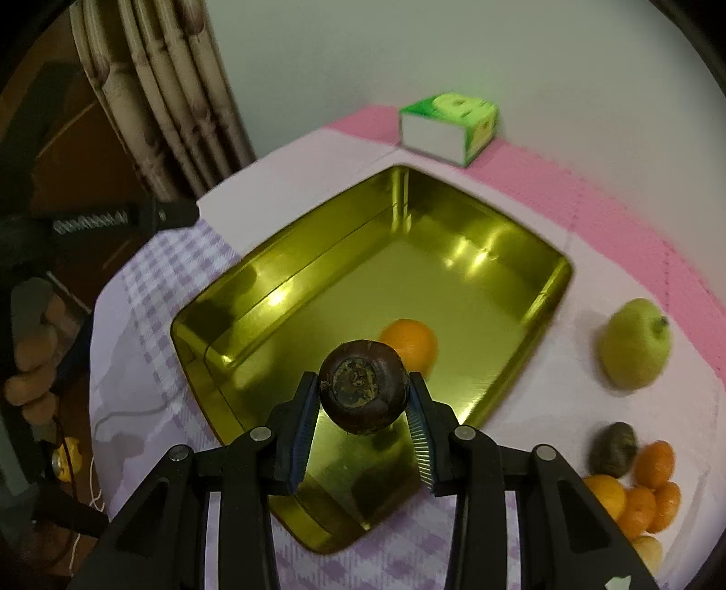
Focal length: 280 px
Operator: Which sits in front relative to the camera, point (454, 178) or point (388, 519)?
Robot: point (388, 519)
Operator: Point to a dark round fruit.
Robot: (363, 387)
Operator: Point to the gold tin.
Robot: (523, 314)
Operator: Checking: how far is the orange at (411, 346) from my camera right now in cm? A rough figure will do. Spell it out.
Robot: fifteen centimetres
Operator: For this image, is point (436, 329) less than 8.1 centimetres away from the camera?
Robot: nope
